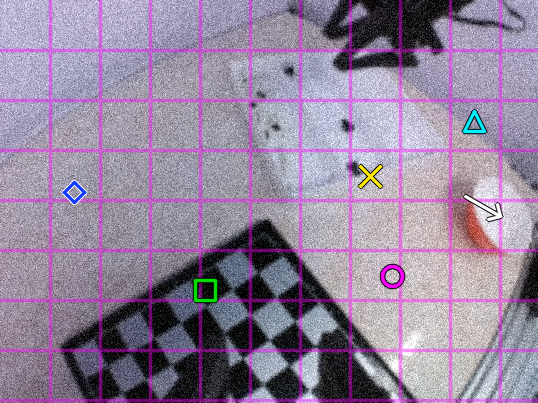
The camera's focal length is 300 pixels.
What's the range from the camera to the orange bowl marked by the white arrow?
13.6 inches.
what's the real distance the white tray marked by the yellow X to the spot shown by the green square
9.3 inches.
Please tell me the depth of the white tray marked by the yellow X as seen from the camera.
14.0 inches.
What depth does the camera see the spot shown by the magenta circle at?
12.7 inches.
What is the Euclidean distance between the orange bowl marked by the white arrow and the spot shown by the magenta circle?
8.1 inches.
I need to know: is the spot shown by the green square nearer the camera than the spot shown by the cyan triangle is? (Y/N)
Y.
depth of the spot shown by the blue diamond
13.8 inches.
